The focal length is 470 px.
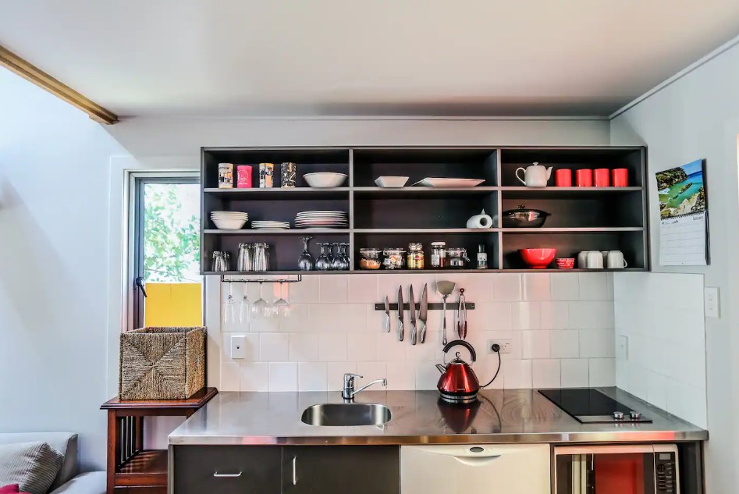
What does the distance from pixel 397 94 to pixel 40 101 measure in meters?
1.92

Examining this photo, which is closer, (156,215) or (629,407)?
(629,407)

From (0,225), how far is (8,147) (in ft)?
1.35

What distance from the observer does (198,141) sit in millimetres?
2488

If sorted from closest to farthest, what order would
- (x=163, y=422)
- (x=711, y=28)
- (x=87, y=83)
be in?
(x=711, y=28)
(x=87, y=83)
(x=163, y=422)

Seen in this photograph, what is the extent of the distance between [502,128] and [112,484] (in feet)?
8.41

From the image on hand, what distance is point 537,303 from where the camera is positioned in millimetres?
2490

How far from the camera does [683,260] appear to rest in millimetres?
1924

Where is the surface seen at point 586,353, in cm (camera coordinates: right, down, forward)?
(116, 57, 248)

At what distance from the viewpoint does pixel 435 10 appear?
1431 millimetres

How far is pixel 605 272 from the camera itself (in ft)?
8.05

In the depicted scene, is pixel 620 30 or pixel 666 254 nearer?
pixel 620 30

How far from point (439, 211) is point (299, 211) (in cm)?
75

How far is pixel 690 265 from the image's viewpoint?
1.89m

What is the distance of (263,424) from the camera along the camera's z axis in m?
1.97

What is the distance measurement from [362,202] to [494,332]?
3.23 ft

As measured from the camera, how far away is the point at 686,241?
191 cm

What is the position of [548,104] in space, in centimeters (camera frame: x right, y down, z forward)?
(88, -71, 231)

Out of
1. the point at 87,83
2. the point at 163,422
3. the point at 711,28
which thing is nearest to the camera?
the point at 711,28

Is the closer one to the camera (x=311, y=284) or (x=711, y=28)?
(x=711, y=28)

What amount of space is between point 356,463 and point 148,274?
153 centimetres

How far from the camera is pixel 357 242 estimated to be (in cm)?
246

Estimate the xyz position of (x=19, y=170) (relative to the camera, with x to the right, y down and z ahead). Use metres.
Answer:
(-1.86, -0.41, 2.47)
